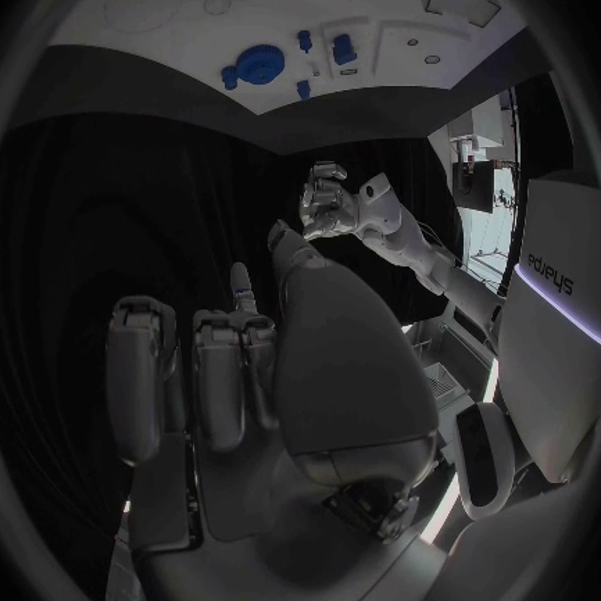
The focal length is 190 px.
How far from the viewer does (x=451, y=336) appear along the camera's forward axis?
264.6 centimetres

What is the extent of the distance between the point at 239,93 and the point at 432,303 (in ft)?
5.953

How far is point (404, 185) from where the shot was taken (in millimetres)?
1129

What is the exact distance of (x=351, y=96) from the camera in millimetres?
281

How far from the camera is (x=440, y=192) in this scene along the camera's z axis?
4.073 ft

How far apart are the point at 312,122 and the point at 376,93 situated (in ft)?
0.683

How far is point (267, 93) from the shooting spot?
238mm

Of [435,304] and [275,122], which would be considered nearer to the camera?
[275,122]

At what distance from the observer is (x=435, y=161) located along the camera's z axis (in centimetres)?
114.1

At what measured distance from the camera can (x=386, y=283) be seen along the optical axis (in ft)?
4.074

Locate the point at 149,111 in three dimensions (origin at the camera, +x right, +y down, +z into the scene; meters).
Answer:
(-0.225, -0.227, 0.163)

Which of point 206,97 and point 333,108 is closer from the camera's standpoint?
point 206,97

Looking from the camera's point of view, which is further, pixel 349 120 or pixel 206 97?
pixel 349 120

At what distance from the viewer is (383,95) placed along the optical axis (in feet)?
0.872

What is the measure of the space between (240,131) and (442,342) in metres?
3.712

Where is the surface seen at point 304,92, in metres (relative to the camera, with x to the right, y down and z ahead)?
(0.011, -0.266, 0.226)

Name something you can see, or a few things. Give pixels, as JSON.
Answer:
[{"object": "board", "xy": [170, 2]}]

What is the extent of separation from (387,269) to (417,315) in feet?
1.726
